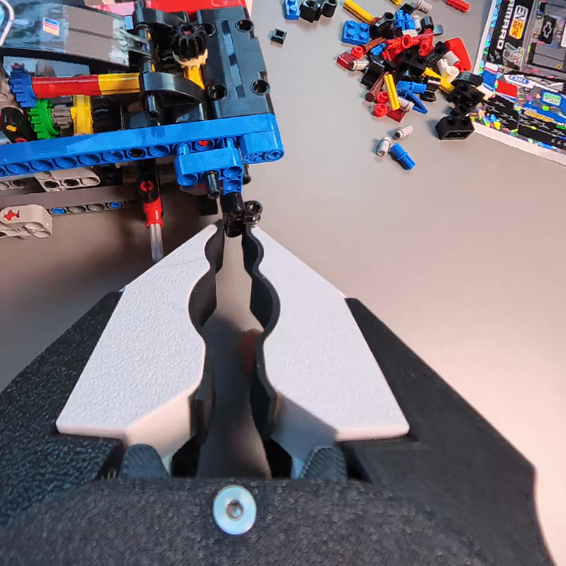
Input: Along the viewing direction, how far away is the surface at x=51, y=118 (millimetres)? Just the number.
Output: 124
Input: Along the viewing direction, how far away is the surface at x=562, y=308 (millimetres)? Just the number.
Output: 193
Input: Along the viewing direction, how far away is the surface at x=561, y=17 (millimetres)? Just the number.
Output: 256
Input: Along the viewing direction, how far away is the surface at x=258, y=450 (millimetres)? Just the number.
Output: 142
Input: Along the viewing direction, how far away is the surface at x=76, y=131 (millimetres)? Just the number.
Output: 123
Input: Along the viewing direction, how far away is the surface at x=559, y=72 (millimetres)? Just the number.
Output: 242
